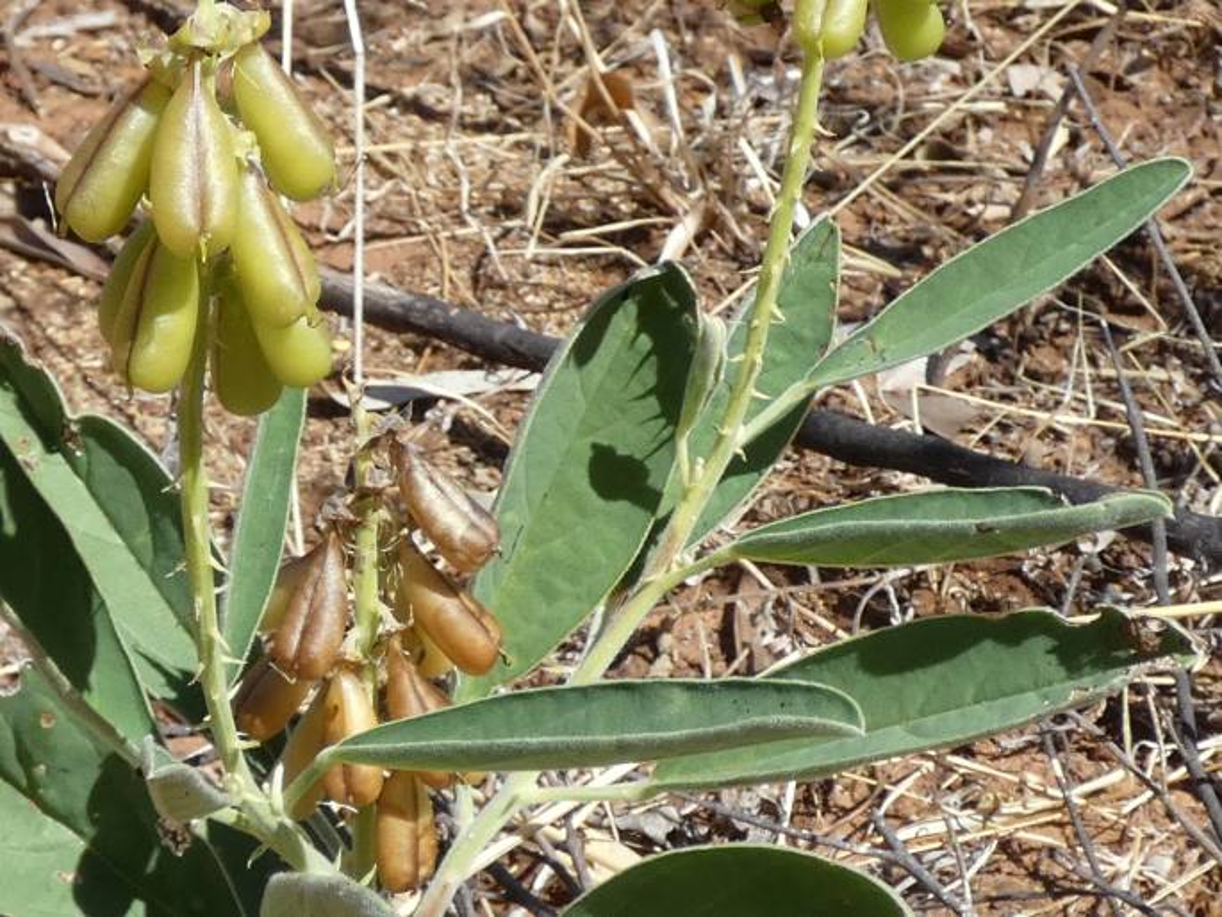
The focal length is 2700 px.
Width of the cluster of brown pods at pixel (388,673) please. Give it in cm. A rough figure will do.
Maybe 4 cm.
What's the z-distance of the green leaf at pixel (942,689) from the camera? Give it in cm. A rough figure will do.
Roughly 54 cm.
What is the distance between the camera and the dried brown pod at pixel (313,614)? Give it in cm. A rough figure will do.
Roughly 50 cm.
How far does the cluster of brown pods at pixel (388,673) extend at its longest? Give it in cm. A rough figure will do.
I'd guess 8 cm.
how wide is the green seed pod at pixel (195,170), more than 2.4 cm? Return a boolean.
False
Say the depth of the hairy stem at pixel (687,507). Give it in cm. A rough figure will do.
About 56 cm from the camera.
